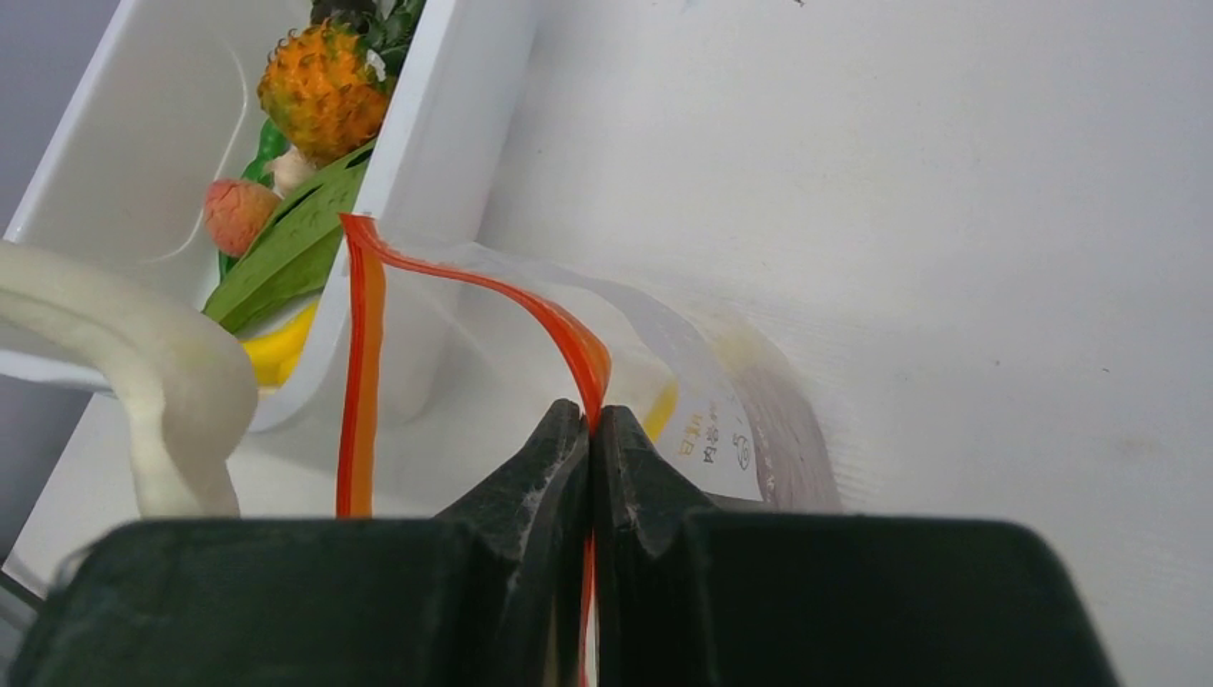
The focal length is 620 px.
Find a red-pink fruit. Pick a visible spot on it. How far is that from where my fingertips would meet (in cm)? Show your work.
Where the fingertips would meet: pixel (591, 416), depth ≈ 14.9 cm
Red-pink fruit: pixel (238, 208), depth ≈ 49.2 cm
Ahead = object depth − fingertip depth = 49.2 − 14.9 = 34.3 cm
Right of the fingertips ≈ -29.0 cm
Down from the fingertips ≈ -12.5 cm
Total distance = √(ahead² + right² + down²) = √(34.3² + (-29.0)² + (-12.5)²) = 46.6 cm
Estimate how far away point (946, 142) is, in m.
0.393
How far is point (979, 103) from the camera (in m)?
0.394
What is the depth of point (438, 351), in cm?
45.1
